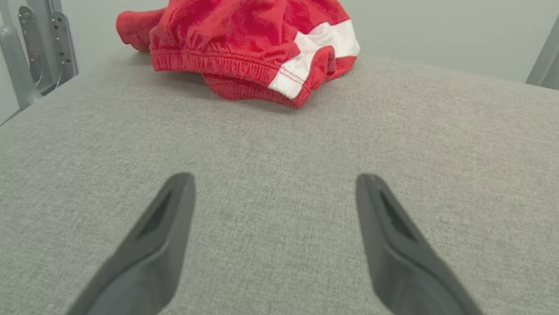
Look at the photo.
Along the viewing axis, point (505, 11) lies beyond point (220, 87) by 15.9in.
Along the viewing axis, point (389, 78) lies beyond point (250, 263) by 7.5in.
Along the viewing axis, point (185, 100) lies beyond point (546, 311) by 4.7in.
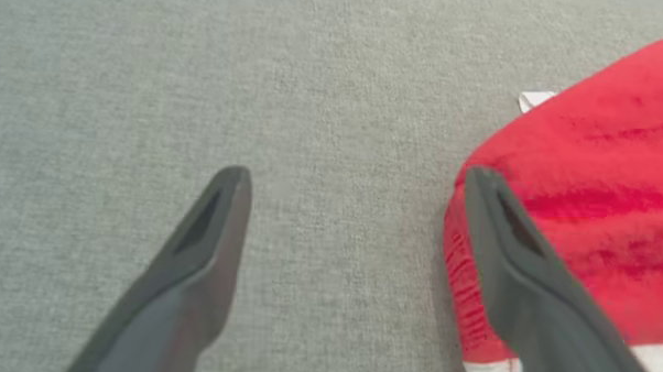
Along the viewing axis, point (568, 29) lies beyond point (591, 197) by 5.5in.
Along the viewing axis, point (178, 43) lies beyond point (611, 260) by 3.4in.
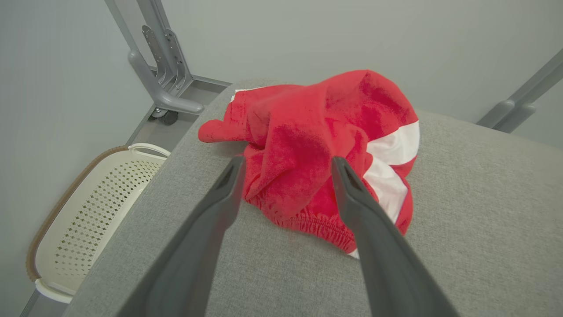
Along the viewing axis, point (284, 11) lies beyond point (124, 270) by 11.5in.
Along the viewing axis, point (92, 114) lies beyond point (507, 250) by 9.5in.
